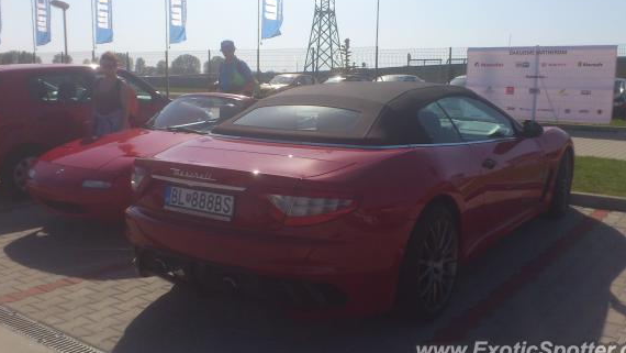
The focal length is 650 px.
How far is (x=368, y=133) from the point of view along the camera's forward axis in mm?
3896

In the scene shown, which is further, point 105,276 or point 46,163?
point 46,163

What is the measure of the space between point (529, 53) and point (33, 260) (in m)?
13.6

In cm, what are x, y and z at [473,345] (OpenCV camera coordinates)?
(92, 96, 366)

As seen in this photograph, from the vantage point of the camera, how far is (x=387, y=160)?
3619mm

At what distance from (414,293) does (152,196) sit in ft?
5.30

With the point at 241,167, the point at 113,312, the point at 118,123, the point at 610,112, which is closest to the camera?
the point at 241,167

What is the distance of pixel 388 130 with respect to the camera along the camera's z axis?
12.9ft

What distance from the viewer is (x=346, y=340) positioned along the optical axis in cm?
378

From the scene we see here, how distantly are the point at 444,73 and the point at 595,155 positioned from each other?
1926 centimetres

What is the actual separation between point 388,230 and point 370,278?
0.89 ft

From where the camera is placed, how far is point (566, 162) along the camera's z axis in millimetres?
6544

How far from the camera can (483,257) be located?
5337 millimetres

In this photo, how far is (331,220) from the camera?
3259 millimetres

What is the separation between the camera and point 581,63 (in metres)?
15.2

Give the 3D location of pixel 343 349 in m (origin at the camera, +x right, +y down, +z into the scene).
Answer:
(0.17, 0.98, 3.66)

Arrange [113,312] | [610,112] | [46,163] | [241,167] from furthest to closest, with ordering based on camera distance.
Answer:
[610,112]
[46,163]
[113,312]
[241,167]

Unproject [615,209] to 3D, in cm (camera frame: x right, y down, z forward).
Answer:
(325, 35, 689)

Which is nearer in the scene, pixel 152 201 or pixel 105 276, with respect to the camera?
pixel 152 201

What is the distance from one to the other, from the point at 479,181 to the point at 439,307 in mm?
915

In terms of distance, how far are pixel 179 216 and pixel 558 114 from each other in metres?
14.0

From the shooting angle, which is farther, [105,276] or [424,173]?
[105,276]

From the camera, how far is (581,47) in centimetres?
1515
